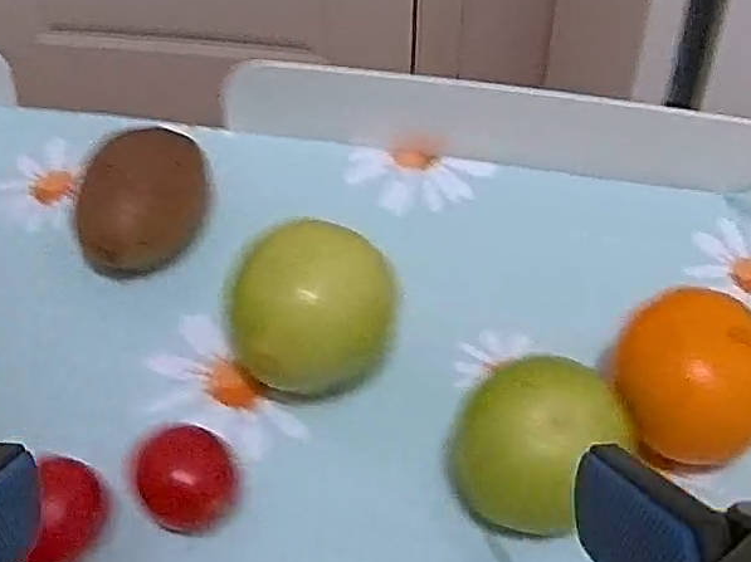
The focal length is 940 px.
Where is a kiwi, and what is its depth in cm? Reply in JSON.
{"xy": [145, 218], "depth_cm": 34.1}
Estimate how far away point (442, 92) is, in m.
0.377
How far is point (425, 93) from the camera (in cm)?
37.8
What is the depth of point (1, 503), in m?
0.119
